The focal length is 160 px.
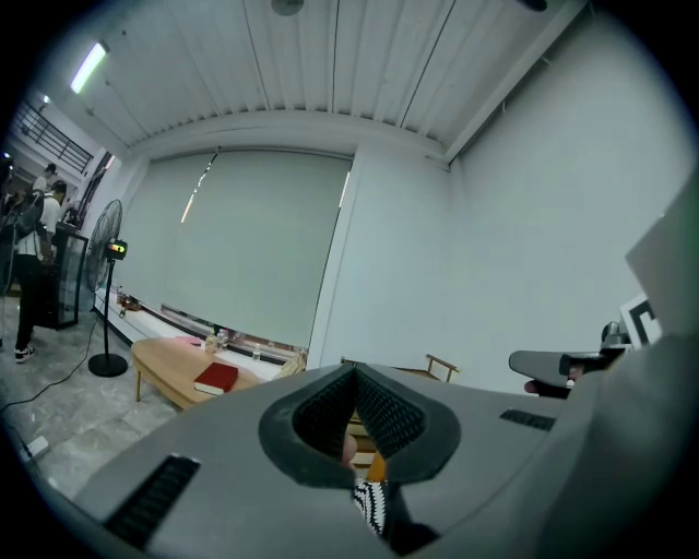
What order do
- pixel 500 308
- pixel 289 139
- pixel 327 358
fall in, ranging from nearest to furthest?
pixel 500 308, pixel 327 358, pixel 289 139

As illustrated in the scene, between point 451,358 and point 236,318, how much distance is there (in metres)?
1.88

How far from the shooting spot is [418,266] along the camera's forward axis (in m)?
1.31

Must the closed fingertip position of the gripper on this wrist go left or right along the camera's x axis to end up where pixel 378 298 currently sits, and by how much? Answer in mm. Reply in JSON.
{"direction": "right", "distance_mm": 198}

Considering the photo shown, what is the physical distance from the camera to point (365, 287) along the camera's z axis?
125.6 centimetres

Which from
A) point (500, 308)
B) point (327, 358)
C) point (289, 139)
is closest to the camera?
point (500, 308)

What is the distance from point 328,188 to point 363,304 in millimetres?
1192

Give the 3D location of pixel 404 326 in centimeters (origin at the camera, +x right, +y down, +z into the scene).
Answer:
(41.9, 36.7, 125.0)

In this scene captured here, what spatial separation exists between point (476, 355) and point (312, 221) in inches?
67.34

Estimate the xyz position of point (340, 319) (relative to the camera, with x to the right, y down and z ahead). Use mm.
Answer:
(-87, 290, 1215)

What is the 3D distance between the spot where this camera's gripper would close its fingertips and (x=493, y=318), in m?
1.18

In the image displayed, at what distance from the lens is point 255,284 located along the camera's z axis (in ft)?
4.51

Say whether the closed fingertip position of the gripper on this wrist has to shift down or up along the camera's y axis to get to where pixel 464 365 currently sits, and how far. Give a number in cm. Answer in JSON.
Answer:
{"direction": "down", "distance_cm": 55.6}

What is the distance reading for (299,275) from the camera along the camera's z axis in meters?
1.41

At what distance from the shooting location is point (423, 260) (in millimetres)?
1323

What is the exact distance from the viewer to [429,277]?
51.63 inches

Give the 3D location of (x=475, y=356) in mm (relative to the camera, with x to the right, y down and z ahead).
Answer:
(839, 514, 907)

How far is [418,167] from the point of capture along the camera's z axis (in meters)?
1.44

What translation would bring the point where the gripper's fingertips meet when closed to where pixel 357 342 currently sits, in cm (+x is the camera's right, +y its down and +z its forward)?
(3.7, 41.5, 109.9)

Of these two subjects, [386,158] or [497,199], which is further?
[386,158]

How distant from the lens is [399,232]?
1331mm

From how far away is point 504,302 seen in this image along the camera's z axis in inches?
31.32

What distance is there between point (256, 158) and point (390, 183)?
1.58 meters

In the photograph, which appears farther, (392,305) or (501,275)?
(392,305)

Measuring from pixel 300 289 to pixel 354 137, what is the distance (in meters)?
1.65

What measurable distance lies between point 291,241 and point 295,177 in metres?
0.73
